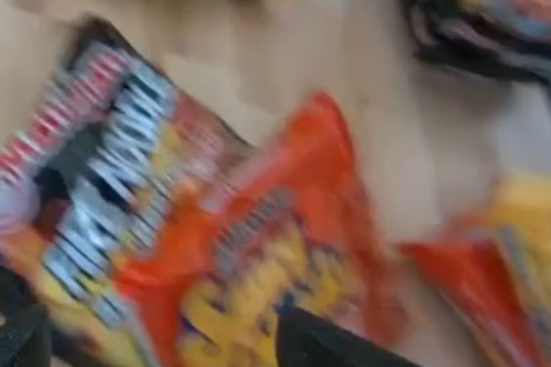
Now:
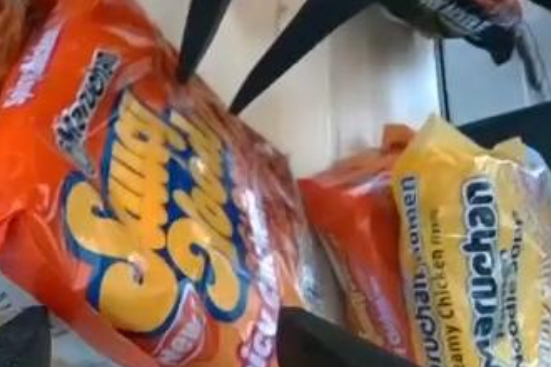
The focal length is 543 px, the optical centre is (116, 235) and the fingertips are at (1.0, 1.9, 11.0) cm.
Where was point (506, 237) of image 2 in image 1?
out of view
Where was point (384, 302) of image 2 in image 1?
[510, 339]
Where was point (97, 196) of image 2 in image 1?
[219, 293]
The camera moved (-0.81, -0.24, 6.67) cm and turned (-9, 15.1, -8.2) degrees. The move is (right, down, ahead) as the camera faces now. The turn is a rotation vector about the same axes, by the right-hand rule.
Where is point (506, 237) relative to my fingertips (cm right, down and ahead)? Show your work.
Same point in image 1: out of view, so can't triangulate
Estimated depth ≈ 22.0 cm
Right of the camera ≈ 16.0 cm
Down from the camera ≈ 0.1 cm
Offset = (right, down, depth) - fingertips = (16.0, 0.1, 22.0) - (1.0, 1.9, 11.0) = (15.0, -1.8, 11.0) cm
Would the fingertips close on that exact spot? no
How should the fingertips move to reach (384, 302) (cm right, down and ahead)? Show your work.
Same point in image 1: (510, 339)
Lens distortion: small
Corrected for the turn = (510, 339) rotated by (9, -15.1, 8.2) degrees = (308, 282)
Parallax in x = 308 - 384 = -76 px
Pixels from centre = 308 - 116 = 192 px
Depth = (focal length · move right - pixels from centre · move ahead) / parallax = (543 · (-0.81) - 192 · 6.67) / (-76) = (-439.83 - 1280.64) / (-76) = -1720.47 / (-76) = 22.6 cm
Right of the camera = (x - centre x) · depth / focal length = (384 - 116) · 22.6 / 543 = 11.2 cm
Down from the camera = (y - centre y) · depth / focal length = (302 - 235) · 22.6 / 543 = 2.8 cm
Offset = (right, down, depth) - fingertips = (11.2, 2.8, 22.6) - (1.0, 1.9, 11.0) = (10.2, 0.9, 11.6) cm
Would the fingertips close on that exact spot? no
